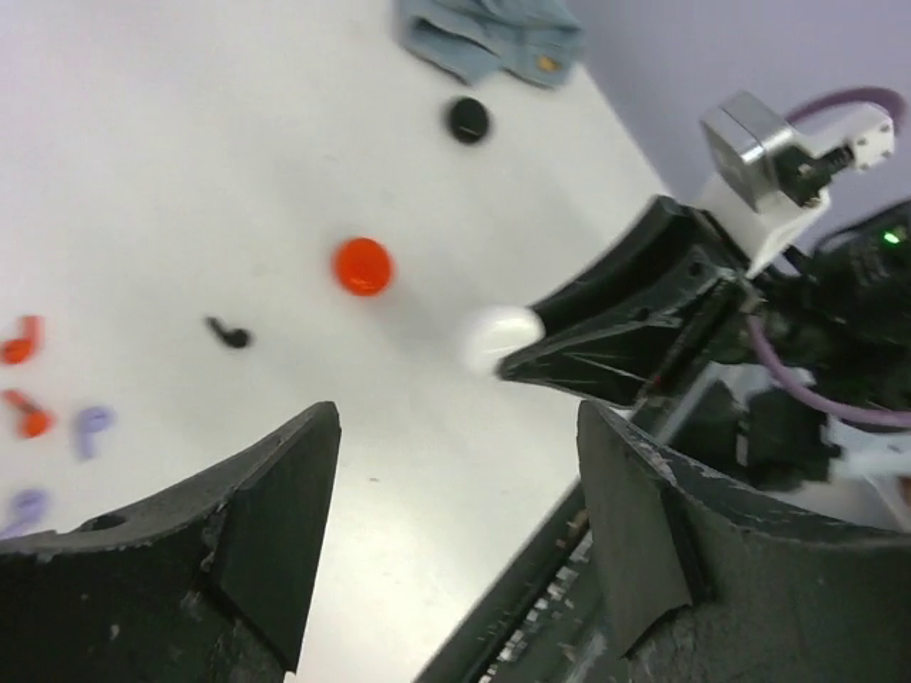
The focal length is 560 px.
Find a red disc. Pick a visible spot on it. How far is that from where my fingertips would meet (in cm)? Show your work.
Where the fingertips would meet: pixel (455, 412), depth ≈ 14.9 cm
Red disc: pixel (362, 263), depth ≈ 44.3 cm
Ahead = object depth − fingertip depth = 44.3 − 14.9 = 29.4 cm
Right of the fingertips ≈ -7.9 cm
Down from the fingertips ≈ -8.0 cm
Straight-line distance = √(ahead² + right² + down²) = √(29.4² + (-7.9)² + (-8.0)²) = 31.5 cm
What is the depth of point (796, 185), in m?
0.238
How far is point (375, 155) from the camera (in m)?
0.498
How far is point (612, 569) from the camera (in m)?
0.114
